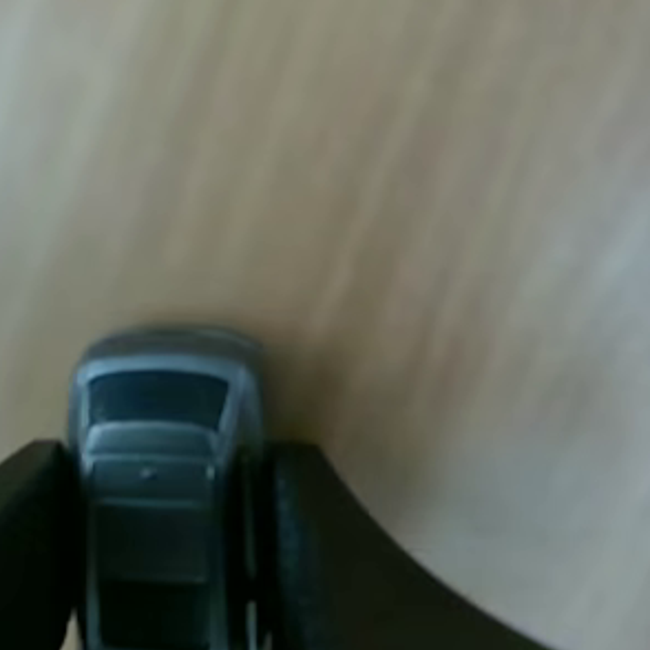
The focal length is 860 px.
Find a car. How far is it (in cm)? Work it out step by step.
Pixel: (166, 399)
Opposite edges: (84, 546), (254, 540)
Apparent span = √((254 − 84)² + (546 − 540)²) = 170 px
Physical span ≈ 2.1 cm
Depth = focal length × physical span ÷ apparent span = 860 × 2.1 ÷ 170 = 10.6 cm
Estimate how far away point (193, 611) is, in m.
0.10
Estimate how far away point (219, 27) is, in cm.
11.3
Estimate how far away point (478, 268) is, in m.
0.12
